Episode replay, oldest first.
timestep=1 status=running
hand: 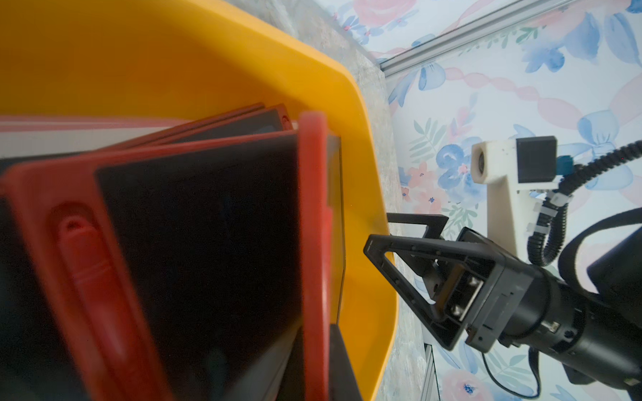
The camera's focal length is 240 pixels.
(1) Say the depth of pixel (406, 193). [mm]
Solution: 683 millimetres
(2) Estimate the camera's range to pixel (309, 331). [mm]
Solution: 62 millimetres
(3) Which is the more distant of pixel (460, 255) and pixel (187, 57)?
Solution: pixel (460, 255)
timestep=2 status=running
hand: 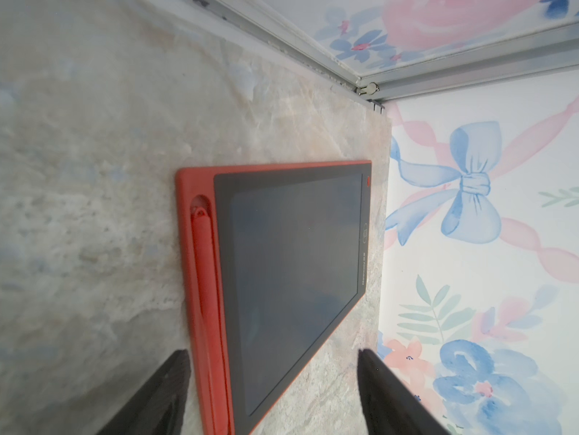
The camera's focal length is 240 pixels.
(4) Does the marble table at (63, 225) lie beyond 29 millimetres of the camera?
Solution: yes
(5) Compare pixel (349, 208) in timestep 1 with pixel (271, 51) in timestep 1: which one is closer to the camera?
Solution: pixel (271, 51) in timestep 1
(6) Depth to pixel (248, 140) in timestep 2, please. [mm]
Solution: 125 millimetres
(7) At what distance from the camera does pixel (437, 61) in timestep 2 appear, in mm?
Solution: 299 millimetres
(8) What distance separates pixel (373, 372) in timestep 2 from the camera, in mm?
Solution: 81 millimetres
